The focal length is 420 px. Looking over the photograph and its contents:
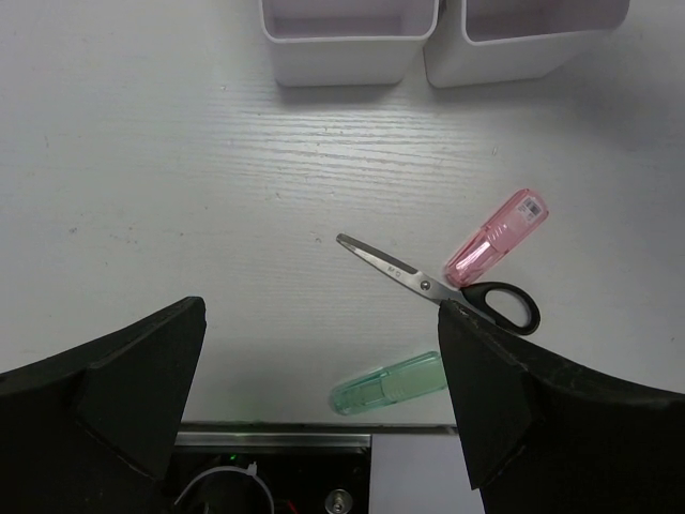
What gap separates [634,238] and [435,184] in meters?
0.16

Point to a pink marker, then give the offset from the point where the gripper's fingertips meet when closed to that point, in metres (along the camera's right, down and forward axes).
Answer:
(497, 238), offset (0.120, -0.033, 0.145)

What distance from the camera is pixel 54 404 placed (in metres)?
0.07

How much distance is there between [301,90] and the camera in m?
0.29

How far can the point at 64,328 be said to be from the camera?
294 mm

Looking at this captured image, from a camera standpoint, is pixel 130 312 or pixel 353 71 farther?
pixel 130 312

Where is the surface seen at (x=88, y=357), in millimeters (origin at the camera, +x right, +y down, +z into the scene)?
(-53, 21, 90)

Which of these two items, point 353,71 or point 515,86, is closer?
point 353,71

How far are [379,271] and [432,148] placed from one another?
0.10 m

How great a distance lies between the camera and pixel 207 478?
276mm

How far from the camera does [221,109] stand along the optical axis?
29.2 cm

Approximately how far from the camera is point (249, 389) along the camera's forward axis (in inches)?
11.92

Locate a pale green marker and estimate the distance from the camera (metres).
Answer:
(389, 382), 0.296 metres

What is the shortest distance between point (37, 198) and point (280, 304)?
18.4 cm

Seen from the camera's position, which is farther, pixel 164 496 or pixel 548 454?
pixel 164 496

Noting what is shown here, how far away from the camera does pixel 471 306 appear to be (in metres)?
0.30

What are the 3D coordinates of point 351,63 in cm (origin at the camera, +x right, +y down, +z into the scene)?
(1.1, -12.1, 25.6)

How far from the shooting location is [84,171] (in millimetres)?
290

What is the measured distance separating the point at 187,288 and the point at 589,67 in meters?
0.33
